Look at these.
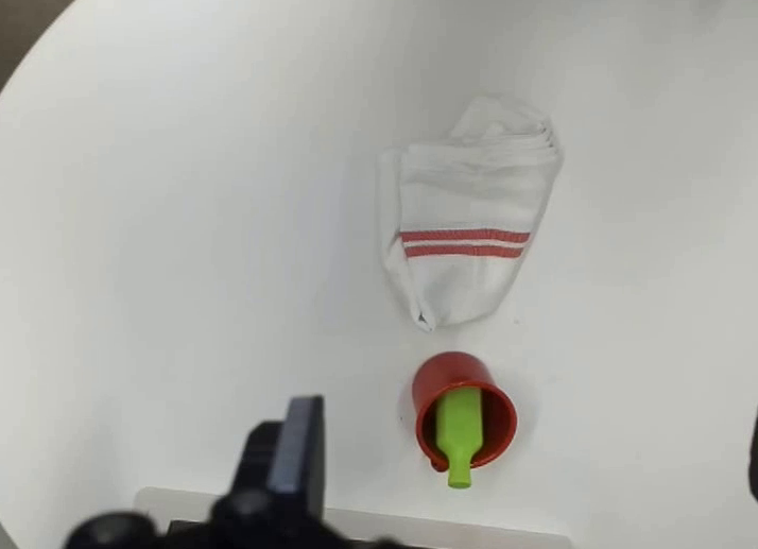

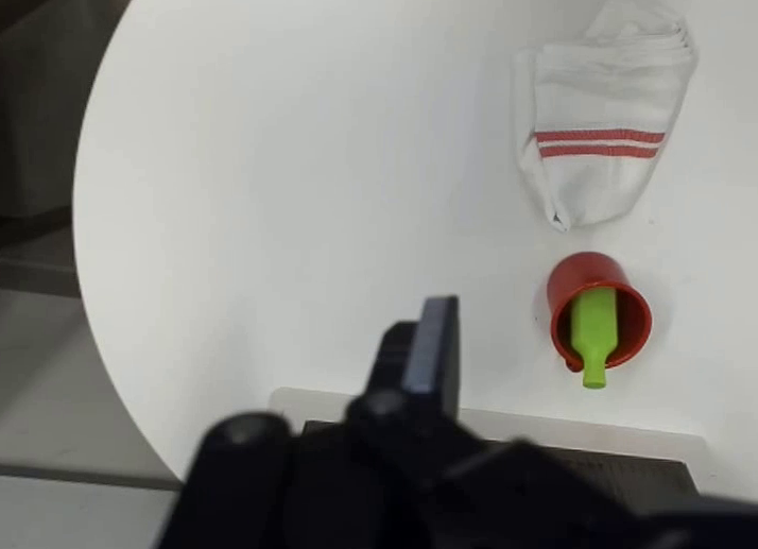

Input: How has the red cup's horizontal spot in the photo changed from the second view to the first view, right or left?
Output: left
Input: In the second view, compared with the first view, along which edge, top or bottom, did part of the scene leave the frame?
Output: top
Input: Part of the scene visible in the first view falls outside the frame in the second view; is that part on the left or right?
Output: right
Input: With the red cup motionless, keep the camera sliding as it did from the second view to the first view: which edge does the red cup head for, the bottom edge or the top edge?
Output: the bottom edge
